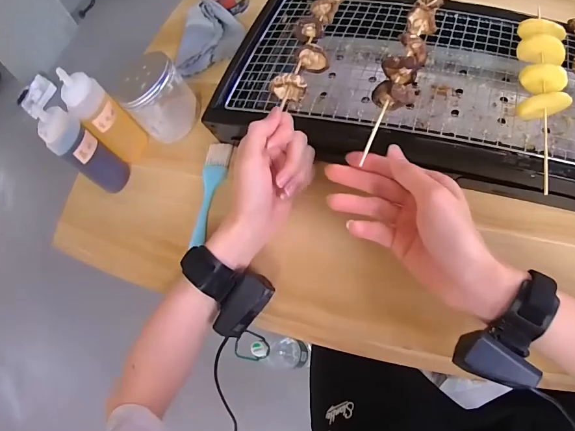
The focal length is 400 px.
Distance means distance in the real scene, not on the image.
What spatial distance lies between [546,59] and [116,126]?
519 millimetres

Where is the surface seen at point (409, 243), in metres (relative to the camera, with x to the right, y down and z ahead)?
(0.101, 0.024, 0.323)

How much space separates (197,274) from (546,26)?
1.404ft

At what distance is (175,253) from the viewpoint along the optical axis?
45.9 centimetres

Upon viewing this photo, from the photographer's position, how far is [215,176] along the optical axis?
1.579 feet

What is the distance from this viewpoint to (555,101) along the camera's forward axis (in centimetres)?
28.9

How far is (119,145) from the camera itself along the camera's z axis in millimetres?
524

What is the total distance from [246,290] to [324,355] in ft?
0.81

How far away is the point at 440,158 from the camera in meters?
0.35

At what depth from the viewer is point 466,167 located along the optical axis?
34.3cm

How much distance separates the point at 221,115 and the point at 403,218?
0.24 m

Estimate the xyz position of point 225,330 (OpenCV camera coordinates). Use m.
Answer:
(-0.066, 0.111, 0.384)

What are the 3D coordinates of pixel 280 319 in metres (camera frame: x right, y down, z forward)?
(-0.010, 0.103, 0.394)

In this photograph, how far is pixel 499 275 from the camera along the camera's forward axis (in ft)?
0.84

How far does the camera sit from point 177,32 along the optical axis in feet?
2.04

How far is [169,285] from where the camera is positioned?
44.3 cm
